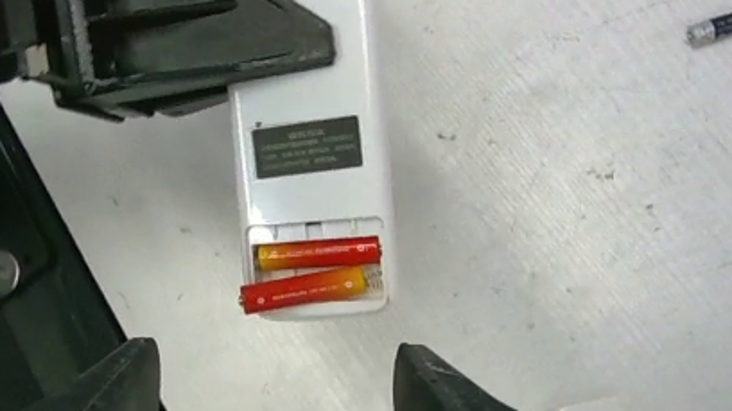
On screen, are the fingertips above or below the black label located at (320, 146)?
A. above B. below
B

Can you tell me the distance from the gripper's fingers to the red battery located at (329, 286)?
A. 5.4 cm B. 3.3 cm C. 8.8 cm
C

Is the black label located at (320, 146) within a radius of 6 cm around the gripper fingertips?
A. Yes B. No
B

